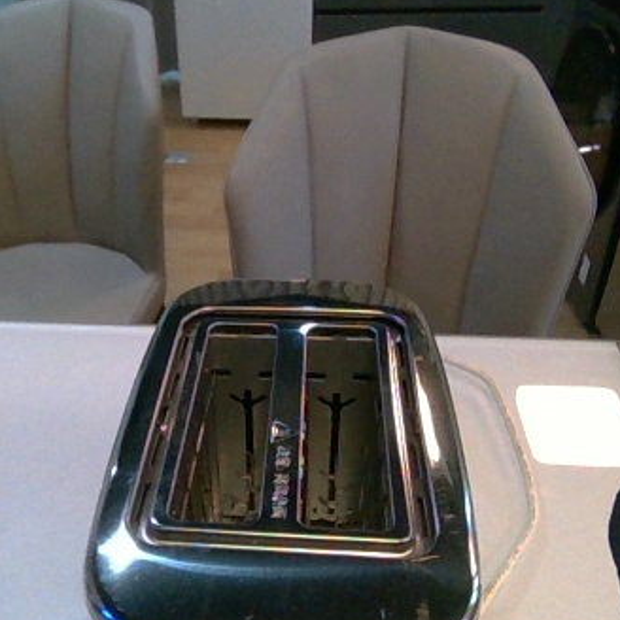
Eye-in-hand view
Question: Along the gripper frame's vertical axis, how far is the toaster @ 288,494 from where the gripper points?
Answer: 5.6 inches down

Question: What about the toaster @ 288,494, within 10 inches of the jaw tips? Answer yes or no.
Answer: yes

